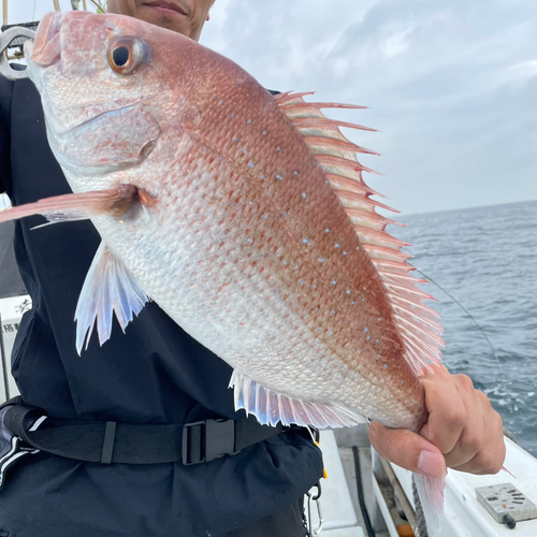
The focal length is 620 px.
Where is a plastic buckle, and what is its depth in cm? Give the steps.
Position in the image: (207, 440)
Endpoints: (182, 450), (234, 431)
Size in the image = √((234 - 182)² + (450 - 431)²) = 55 px
Actual size ≈ 6.0 cm
Depth = focal length · actual size / size in the image = 620 · 6.0 / 55 = 67.6 cm
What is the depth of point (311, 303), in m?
0.57
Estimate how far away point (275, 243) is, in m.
0.55
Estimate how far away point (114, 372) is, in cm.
65.1
